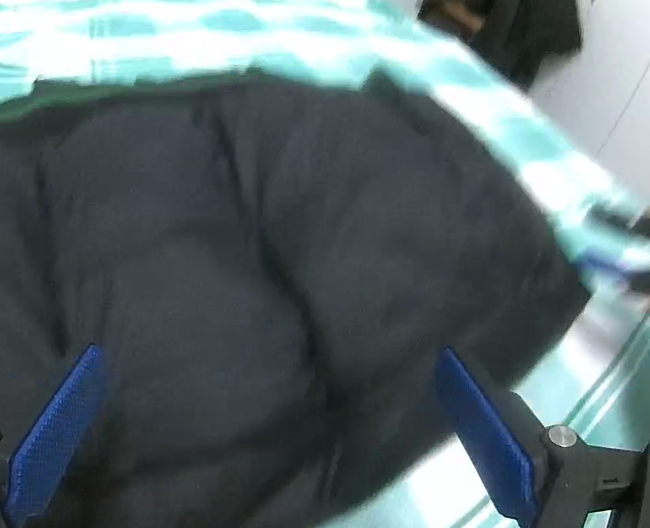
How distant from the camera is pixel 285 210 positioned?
238 mm

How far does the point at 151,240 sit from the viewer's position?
0.671 ft

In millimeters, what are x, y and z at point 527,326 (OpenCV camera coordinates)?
(135, 43, 252)

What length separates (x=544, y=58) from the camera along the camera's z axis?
1.94 meters

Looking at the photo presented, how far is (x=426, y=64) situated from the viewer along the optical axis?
65.2cm

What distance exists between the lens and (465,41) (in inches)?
72.73

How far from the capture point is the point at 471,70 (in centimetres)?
68.3

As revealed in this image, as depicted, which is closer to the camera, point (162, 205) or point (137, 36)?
point (162, 205)

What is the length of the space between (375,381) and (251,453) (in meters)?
0.07

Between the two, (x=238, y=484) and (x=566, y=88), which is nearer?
(x=238, y=484)

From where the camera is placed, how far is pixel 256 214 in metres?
0.24

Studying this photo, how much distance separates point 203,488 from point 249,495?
0.02m

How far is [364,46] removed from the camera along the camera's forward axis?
64.1 centimetres

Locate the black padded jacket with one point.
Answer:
(164, 297)

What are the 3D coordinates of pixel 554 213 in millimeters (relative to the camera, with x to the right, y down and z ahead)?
(291, -57, 468)

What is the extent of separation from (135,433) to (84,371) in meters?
0.08

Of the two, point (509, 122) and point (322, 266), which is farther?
point (509, 122)

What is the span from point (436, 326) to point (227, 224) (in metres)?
0.13
